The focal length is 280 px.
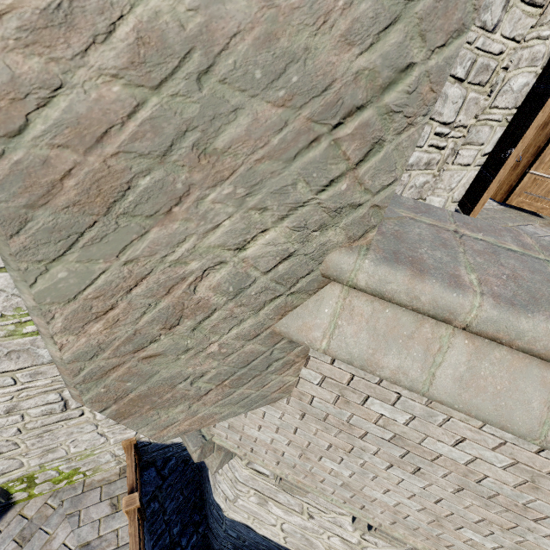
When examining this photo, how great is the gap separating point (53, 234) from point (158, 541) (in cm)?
1003

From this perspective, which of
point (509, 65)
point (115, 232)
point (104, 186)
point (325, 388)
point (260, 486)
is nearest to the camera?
point (104, 186)

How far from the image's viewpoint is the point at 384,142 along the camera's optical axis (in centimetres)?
88

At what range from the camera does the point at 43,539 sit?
16.6ft

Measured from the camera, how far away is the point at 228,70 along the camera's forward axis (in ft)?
1.96

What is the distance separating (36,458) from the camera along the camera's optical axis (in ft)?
15.3

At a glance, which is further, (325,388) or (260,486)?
(260,486)

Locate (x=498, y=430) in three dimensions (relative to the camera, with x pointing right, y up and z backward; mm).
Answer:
(1146, -797, -1413)

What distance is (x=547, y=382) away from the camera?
3.58 ft

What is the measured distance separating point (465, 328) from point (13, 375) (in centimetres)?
473

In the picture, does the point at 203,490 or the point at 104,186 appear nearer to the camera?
the point at 104,186

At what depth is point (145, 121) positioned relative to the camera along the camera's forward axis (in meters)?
0.60

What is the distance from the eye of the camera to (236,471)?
4636mm

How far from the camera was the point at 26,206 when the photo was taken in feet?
1.99

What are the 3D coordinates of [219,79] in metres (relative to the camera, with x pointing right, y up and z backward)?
(-0.12, 0.43, -0.60)

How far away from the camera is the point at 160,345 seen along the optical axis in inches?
41.6

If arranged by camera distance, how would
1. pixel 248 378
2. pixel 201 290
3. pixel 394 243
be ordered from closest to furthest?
pixel 201 290 < pixel 394 243 < pixel 248 378

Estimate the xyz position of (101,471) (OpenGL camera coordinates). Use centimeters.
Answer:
(-371, -421, -589)

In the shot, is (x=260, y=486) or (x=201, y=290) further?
(x=260, y=486)

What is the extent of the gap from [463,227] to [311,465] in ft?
7.20

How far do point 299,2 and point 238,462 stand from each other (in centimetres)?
526

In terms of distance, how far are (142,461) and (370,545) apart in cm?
502

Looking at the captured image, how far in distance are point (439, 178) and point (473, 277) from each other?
3.80 metres
